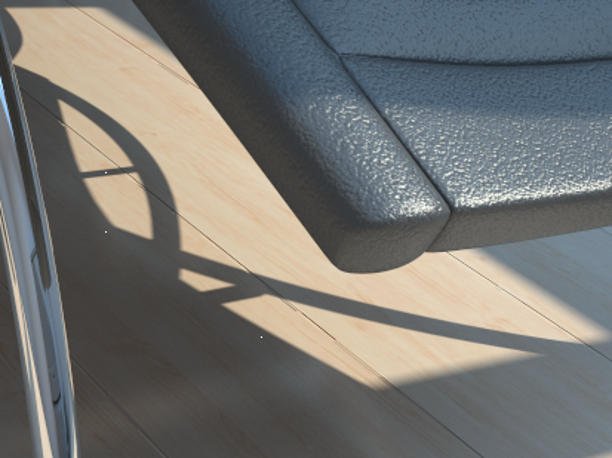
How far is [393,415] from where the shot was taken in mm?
1198

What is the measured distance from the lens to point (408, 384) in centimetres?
125

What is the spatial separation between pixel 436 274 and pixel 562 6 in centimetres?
54

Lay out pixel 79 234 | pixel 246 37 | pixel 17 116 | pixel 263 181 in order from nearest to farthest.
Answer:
1. pixel 246 37
2. pixel 17 116
3. pixel 79 234
4. pixel 263 181

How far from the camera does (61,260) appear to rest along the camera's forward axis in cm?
140

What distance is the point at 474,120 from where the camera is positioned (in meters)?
0.84

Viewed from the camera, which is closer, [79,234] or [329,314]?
[329,314]

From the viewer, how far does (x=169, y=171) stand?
5.45 feet

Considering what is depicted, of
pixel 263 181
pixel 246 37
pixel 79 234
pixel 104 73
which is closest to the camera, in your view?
pixel 246 37

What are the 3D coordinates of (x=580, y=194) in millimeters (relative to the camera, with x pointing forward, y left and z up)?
(829, -175, 22)

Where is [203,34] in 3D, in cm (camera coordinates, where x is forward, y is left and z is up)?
(80, 6, 12)

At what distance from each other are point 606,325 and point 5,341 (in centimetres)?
63

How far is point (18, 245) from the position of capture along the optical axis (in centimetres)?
90

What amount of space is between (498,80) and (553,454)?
0.42 m

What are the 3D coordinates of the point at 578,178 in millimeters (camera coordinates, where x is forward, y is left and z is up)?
(839, -176, 33)

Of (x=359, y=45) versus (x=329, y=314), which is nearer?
(x=359, y=45)

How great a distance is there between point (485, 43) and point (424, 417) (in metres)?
0.41

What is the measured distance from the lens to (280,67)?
79cm

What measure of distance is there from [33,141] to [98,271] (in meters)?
0.36

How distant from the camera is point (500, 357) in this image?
132 cm

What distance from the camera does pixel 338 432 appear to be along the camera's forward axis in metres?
1.16

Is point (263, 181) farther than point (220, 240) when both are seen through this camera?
Yes

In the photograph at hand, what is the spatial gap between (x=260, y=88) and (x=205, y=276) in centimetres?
65
